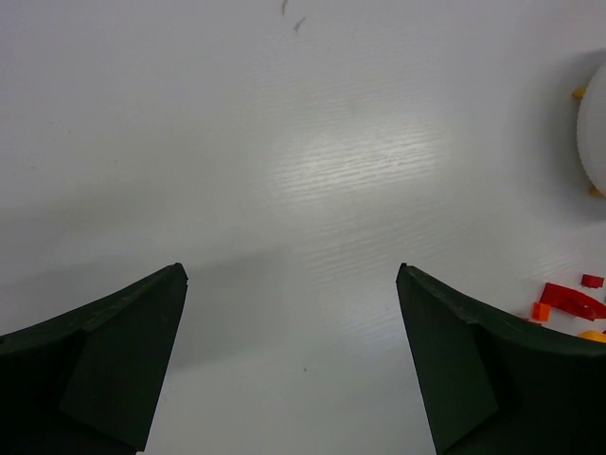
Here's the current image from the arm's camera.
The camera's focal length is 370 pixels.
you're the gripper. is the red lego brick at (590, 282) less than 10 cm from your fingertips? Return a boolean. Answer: false
